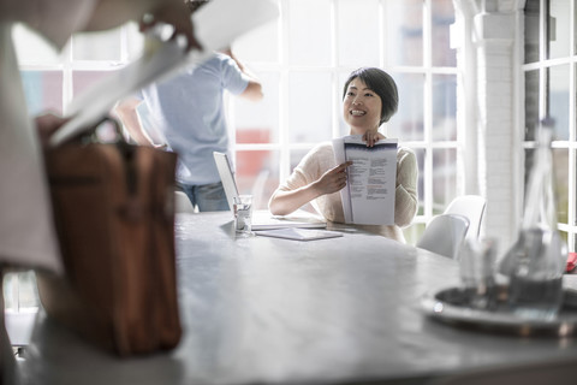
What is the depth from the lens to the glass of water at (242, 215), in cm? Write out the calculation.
Opposite edges: (242, 195), (242, 236)
True span across the view ~ 14.6 cm
Apparent span = 236 - 195 = 41 px
Focal length ~ 720 px
Distance from the camera = focal length * true span / apparent span = 720 * 14.6 / 41 = 256.4 cm
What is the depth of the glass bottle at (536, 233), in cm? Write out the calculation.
Opposite edges: (550, 117), (525, 316)
True span across the view ~ 32.5 cm
Apparent span = sqrt((550 - 525)**2 + (316 - 117)**2) = 201 px
Distance from the camera = focal length * true span / apparent span = 720 * 32.5 / 201 = 116.4 cm
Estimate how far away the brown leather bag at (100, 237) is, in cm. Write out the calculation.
Opposite edges: (110, 119), (116, 354)
True span across the view ~ 30.7 cm
Apparent span = sqrt((116 - 110)**2 + (354 - 119)**2) = 235 px
Distance from the camera = focal length * true span / apparent span = 720 * 30.7 / 235 = 94.1 cm
